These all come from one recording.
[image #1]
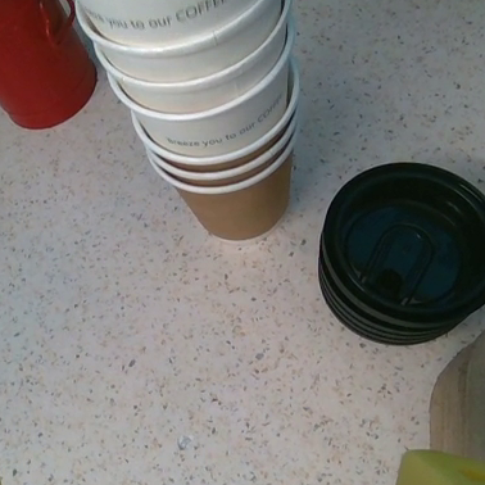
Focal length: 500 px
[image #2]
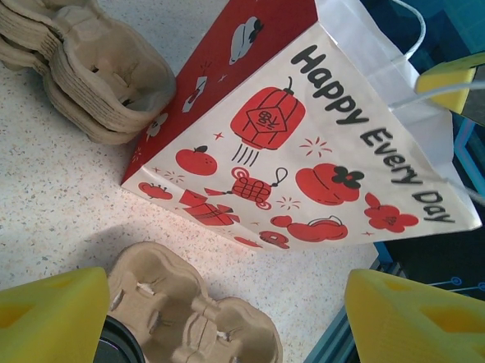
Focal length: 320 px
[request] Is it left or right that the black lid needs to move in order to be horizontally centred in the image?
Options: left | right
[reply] right
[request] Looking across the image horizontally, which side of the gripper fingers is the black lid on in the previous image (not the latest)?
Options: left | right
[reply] right
